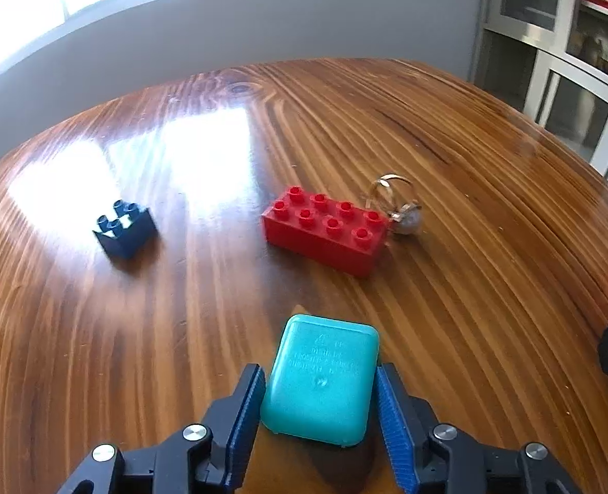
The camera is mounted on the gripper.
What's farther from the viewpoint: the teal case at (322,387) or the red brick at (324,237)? the red brick
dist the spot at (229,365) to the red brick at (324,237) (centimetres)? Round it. about 8 cm
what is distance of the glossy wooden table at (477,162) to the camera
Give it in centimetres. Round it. about 26 cm
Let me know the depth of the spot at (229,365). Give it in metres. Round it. about 0.13 m
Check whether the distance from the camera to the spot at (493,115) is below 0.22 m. no
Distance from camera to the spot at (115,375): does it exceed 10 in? no
